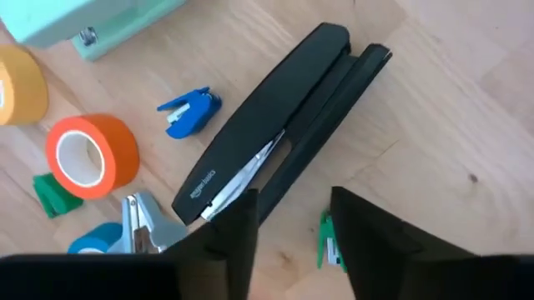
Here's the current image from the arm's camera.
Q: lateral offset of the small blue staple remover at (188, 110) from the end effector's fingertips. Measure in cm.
6.2 cm left
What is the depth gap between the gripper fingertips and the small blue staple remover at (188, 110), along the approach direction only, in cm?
7.5 cm
